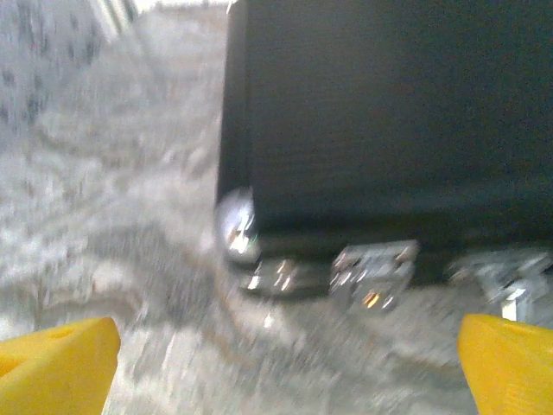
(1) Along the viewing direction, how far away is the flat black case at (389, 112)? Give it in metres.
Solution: 0.131 m
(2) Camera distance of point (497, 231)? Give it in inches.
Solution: 4.4 in
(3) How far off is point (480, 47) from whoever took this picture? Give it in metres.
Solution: 0.155 m
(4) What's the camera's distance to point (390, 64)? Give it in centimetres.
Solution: 15.3 cm
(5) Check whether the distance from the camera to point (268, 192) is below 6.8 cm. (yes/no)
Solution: no
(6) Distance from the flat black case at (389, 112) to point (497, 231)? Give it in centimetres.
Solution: 5.7 cm
